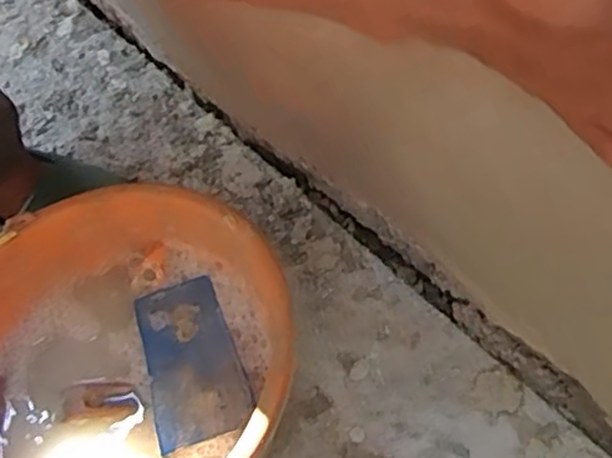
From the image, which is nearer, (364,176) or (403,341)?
(364,176)

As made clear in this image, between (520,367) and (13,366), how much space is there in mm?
419

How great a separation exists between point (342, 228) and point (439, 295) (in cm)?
11.9

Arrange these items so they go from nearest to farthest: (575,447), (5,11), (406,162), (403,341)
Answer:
(406,162) → (575,447) → (403,341) → (5,11)

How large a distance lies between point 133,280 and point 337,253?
201 mm

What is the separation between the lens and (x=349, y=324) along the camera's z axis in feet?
2.216

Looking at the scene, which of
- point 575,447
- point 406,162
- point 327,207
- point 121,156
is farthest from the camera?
point 121,156

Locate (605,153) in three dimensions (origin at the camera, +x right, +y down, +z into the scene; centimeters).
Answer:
(13.3, -3.3, 31.6)

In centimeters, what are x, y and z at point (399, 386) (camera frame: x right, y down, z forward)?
(8.4, 14.2, 63.9)

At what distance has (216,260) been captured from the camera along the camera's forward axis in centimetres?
60.1

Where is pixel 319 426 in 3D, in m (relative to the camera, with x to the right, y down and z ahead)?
(0.012, 0.179, 0.644)

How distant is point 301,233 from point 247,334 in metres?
0.165

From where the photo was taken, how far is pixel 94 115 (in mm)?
839

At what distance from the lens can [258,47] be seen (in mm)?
598

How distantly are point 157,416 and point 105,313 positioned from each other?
0.357ft

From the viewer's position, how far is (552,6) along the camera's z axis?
0.258m

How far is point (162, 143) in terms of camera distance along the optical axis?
2.633 ft

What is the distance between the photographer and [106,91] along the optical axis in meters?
0.842

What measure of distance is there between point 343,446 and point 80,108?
0.496 metres

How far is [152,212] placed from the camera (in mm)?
582

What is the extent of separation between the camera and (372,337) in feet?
2.173

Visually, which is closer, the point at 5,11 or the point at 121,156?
the point at 121,156
